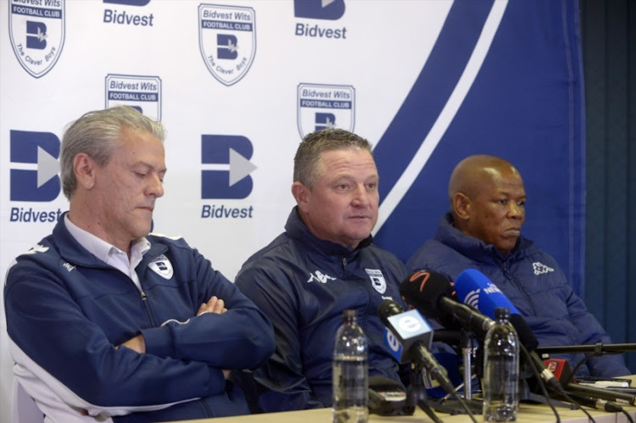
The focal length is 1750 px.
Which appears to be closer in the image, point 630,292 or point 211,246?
point 211,246

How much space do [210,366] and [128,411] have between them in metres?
0.43

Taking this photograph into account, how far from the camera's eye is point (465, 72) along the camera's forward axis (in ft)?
29.5

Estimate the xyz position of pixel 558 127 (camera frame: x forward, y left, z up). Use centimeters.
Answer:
(946, -130, 45)

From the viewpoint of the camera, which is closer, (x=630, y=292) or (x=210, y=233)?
(x=210, y=233)

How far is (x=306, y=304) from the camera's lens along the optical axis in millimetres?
6602

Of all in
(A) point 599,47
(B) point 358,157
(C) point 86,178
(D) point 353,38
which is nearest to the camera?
(C) point 86,178

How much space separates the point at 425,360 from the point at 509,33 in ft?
17.9

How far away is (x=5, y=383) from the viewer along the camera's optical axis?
6.99 meters

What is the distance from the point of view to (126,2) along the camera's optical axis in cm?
739

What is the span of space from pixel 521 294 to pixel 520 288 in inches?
2.9

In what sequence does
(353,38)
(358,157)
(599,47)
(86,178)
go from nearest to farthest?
(86,178) → (358,157) → (353,38) → (599,47)

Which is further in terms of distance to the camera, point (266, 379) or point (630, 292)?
point (630, 292)

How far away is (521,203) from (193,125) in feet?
6.16

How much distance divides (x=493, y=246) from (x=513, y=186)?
422mm

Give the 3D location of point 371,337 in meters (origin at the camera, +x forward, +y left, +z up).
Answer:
(6.74, -0.20, -0.49)

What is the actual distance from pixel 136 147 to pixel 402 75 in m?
2.92

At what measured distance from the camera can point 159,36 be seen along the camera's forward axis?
24.7ft

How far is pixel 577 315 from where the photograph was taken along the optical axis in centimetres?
837

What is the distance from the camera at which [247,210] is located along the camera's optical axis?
25.8ft

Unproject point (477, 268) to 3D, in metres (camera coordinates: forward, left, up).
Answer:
(8.11, -0.74, -0.26)

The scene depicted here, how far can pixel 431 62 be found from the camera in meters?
8.80

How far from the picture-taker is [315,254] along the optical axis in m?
6.88
